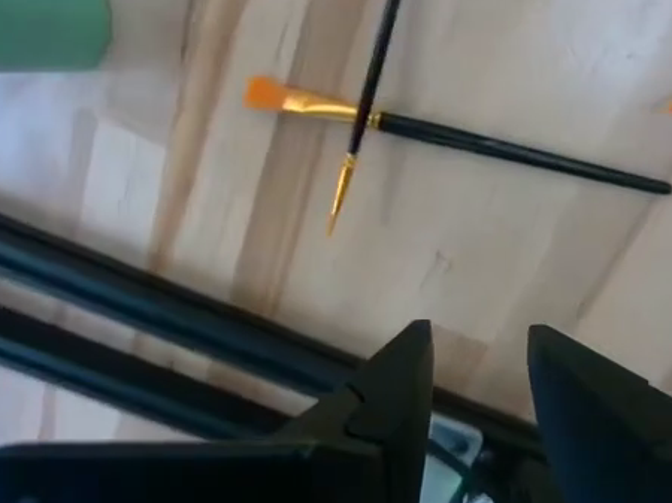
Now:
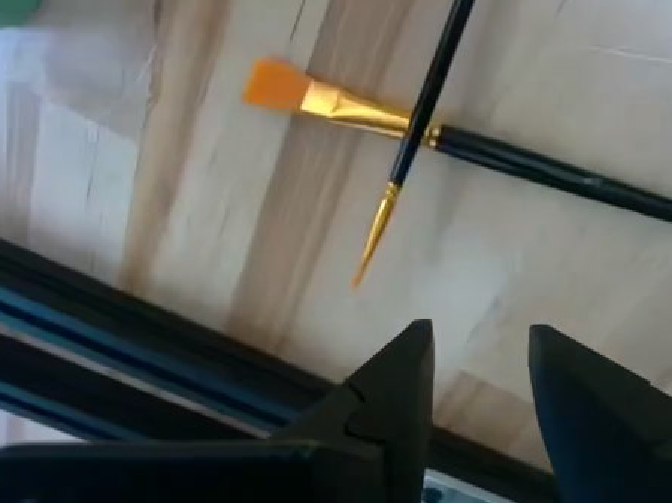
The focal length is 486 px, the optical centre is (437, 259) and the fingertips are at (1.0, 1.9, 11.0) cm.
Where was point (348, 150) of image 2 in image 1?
[318, 138]
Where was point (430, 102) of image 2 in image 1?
[372, 95]
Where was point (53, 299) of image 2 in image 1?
[96, 281]
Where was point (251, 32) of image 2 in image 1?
[246, 58]
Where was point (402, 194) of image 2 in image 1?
[357, 163]
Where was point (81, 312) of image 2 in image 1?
[116, 287]
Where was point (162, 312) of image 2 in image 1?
[179, 288]
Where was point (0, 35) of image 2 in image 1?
[76, 75]
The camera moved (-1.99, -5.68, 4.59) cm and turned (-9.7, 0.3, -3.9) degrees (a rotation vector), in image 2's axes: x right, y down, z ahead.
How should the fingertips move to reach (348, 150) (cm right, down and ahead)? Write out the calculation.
Same point in image 1: (318, 138)
Lens distortion: small
Corrected for the turn = (318, 138) rotated by (9.7, -0.3, 3.9) degrees = (320, 37)
Shift in y = 37 − 150 = -113 px
Pixels from centre = 37 − 259 = -222 px
Depth = (focal length × move down − pixels from centre × move ahead) ÷ shift = (486 × (-5.68) − (-222) × 4.59) ÷ (-113) = (-2760.48 − (-1018.98)) ÷ (-113) = -1741.5 ÷ (-113) = 15.4 cm
Right of the camera = (x − centre x) × depth ÷ focal length = (348 − 437) × 15.4 ÷ 486 = -2.8 cm
Down from the camera = (y − centre y) × depth ÷ focal length = (150 − 259) × 15.4 ÷ 486 = -3.5 cm
From the fingertips = (right, down, depth) − fingertips = (-2.8, -3.5, 15.4) − (1.0, 1.9, 11.0) = (-3.8, -5.4, 4.4) cm
Between the fingers? no
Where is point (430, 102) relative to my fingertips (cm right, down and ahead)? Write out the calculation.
Same point in image 1: (372, 95)
Lens distortion: small
Corrected for the turn = (372, 95) rotated by (9.7, -0.3, 3.9) degrees = (379, -8)
Shift in y = -8 − 102 = -110 px
Pixels from centre = -8 − 259 = -267 px
Depth = (focal length × move down − pixels from centre × move ahead) ÷ shift = (486 × (-5.68) − (-267) × 4.59) ÷ (-110) = (-2760.48 − (-1225.53)) ÷ (-110) = -1534.95 ÷ (-110) = 14.0 cm
Right of the camera = (x − centre x) × depth ÷ focal length = (430 − 437) × 14.0 ÷ 486 = -0.2 cm
Down from the camera = (y − centre y) × depth ÷ focal length = (102 − 259) × 14.0 ÷ 486 = -4.5 cm
From the fingertips = (right, down, depth) − fingertips = (-0.2, -4.5, 14.0) − (1.0, 1.9, 11.0) = (-1.2, -6.4, 3.0) cm
Between the fingers? no
